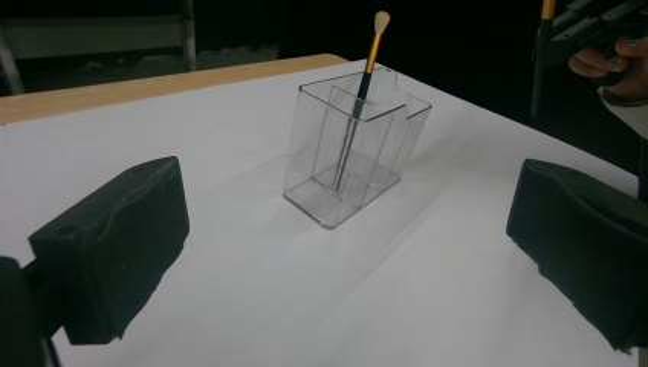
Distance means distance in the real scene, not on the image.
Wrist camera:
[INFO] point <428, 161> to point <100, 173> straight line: 34 cm
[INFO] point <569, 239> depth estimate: 7 cm
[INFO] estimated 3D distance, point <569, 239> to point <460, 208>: 29 cm
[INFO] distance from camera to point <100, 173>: 28 cm
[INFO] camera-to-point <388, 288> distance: 24 cm
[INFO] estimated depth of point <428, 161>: 41 cm
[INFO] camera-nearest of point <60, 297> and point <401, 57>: point <60, 297>
